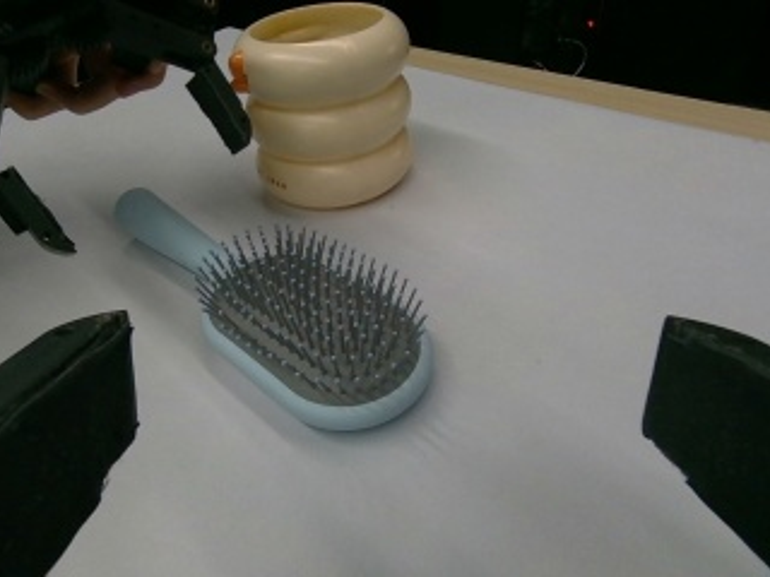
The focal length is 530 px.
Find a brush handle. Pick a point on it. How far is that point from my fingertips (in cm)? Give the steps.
Where the fingertips would meet: at (377, 319), depth ~ 11.2 cm
Brush handle: at (155, 222), depth ~ 29.7 cm
Ahead = object depth - fingertip depth = 29.7 - 11.2 = 18.5 cm
Right of the fingertips ~ -11.1 cm
Down from the fingertips ~ -4.4 cm
Distance = sqrt(ahead**2 + right**2 + down**2) = sqrt(18.5**2 + (-11.1)**2 + (-4.4)**2) = 22.0 cm
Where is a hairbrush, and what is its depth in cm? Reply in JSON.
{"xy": [314, 320], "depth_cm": 21.3}
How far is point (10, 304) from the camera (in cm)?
29.7
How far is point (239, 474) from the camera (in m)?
0.198
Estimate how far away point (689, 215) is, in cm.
28.1
